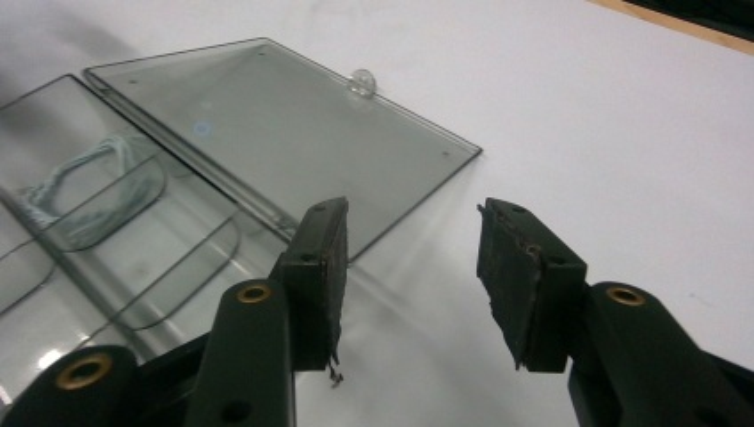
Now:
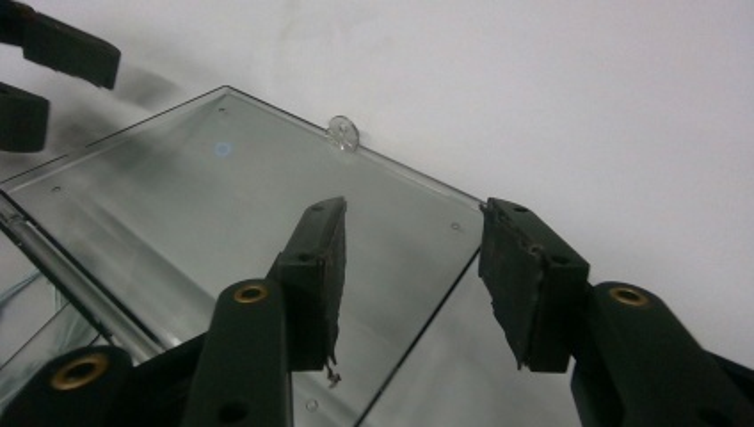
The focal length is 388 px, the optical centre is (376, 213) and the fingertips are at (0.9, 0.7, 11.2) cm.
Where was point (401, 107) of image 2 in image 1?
[411, 71]
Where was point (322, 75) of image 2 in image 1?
[348, 40]
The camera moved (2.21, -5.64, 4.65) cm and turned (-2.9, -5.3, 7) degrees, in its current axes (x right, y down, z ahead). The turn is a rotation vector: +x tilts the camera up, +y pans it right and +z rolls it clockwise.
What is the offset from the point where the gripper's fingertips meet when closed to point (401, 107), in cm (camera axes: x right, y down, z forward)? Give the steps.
Same point in image 1: (411, 71)
Lens distortion: small
With the camera's turn undone = (411, 71) rotated by (2.9, 5.3, -7) degrees = (429, 41)
Disparity in y = 41 - 107 = -66 px
Pixels from centre = 41 - 213 = -172 px
Depth = (focal length * move down - pixels from centre * move ahead) / disparity = (388 * (-5.64) - (-172) * 4.65) / (-66) = (-2188.32 - (-799.8)) / (-66) = -1388.52 / (-66) = 21.0 cm
Right of the camera = (x - centre x) * depth / focal length = (401 - 376) * 21.0 / 388 = 1.4 cm
Down from the camera = (y - centre y) * depth / focal length = (107 - 213) * 21.0 / 388 = -5.7 cm
Offset = (right, down, depth) - fingertips = (1.4, -5.7, 21.0) - (0.9, 0.7, 11.2) = (0.5, -6.4, 9.8) cm
Is that point where the fingertips would close? no
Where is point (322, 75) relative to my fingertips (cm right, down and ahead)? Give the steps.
Same point in image 1: (348, 40)
Lens distortion: small
With the camera's turn undone = (348, 40) rotated by (2.9, 5.3, -7) degrees = (361, 20)
Disparity in y = 20 - 75 = -55 px
Pixels from centre = 20 - 213 = -193 px
Depth = (focal length * move down - pixels from centre * move ahead) / disparity = (388 * (-5.64) - (-193) * 4.65) / (-55) = (-2188.32 - (-897.45)) / (-55) = -1290.87 / (-55) = 23.5 cm
Right of the camera = (x - centre x) * depth / focal length = (322 - 376) * 23.5 / 388 = -3.3 cm
Down from the camera = (y - centre y) * depth / focal length = (75 - 213) * 23.5 / 388 = -8.4 cm
Offset = (right, down, depth) - fingertips = (-3.3, -8.4, 23.5) - (0.9, 0.7, 11.2) = (-4.2, -9.1, 12.3) cm
Is that point where the fingertips would close? no
